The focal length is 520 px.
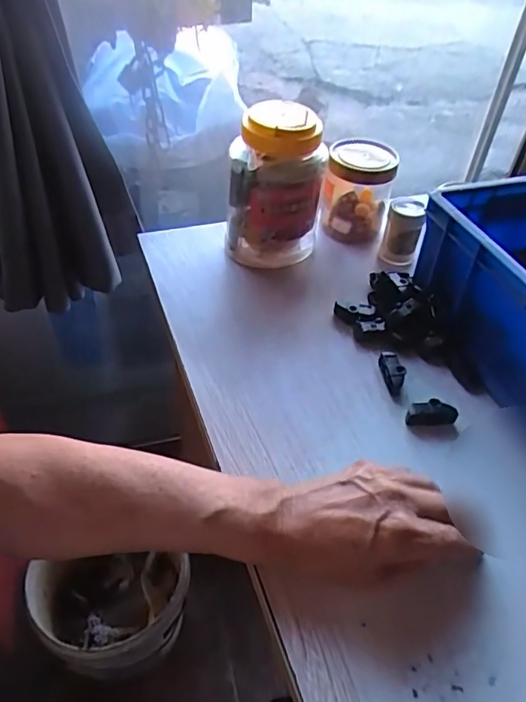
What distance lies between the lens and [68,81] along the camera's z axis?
0.551 m

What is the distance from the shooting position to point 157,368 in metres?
1.384

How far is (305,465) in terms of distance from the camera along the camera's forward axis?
45.4 centimetres

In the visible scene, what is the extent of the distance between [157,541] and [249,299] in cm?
31.5

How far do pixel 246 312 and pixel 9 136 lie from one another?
30.8cm

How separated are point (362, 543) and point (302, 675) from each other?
9.3 cm

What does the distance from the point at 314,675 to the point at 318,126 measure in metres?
0.513

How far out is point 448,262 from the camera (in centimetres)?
54.7

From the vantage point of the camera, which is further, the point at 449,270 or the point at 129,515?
the point at 449,270

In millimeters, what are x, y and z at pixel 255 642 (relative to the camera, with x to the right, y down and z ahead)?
(-16, 573, 1029)

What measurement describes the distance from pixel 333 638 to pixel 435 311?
0.344 metres

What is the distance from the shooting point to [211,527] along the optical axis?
0.361 metres

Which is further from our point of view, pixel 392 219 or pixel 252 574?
pixel 392 219

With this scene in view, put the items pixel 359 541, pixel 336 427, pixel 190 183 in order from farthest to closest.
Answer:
pixel 190 183, pixel 336 427, pixel 359 541

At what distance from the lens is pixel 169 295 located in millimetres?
606

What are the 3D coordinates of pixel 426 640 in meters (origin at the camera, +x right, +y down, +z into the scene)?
(0.111, 0.198, 0.357)

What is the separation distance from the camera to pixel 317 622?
0.363 meters

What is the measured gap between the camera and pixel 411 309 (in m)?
0.562

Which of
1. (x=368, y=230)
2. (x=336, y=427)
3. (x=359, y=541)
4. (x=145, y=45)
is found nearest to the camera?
(x=359, y=541)

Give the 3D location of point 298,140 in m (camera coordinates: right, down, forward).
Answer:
(0.038, -0.225, 0.561)

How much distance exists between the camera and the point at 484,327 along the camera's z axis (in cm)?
51.2

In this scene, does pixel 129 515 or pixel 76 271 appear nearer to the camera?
pixel 129 515

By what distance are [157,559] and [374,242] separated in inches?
30.09
